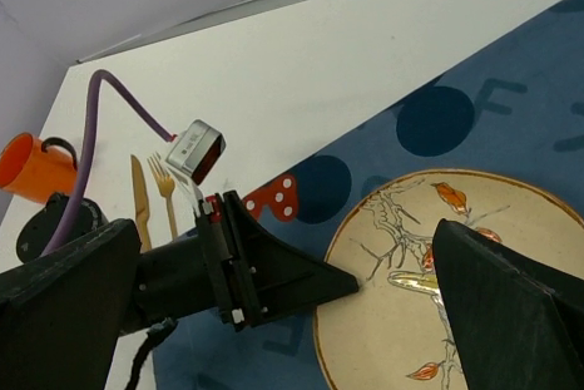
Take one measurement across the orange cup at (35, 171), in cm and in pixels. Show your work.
Actual size ≈ 8.9 cm
Edges: (27, 197), (46, 139)
Size in the image = √((46 - 27)² + (197 - 139)²) = 61 px
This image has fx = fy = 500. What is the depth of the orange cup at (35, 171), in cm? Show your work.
Distance = focal length · actual size / size in the image = 500 · 8.9 / 61 = 73.0 cm
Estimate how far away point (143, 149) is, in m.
0.676
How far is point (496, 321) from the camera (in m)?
0.103
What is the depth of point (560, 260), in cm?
31.4
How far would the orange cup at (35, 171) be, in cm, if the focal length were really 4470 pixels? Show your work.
Distance = focal length · actual size / size in the image = 4470 · 8.9 / 61 = 652.2 cm
